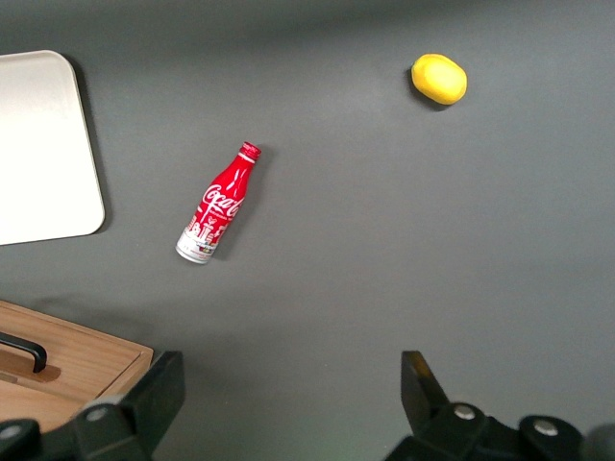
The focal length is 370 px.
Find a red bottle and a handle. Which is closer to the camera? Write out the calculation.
Red bottle: pixel (223, 197), depth ≈ 51.4 cm
Handle: pixel (36, 351), depth ≈ 45.5 cm
Depths: 45.5 < 51.4
Closer: handle
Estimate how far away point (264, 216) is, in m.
0.57
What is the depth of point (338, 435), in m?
0.63
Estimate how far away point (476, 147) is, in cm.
55.1
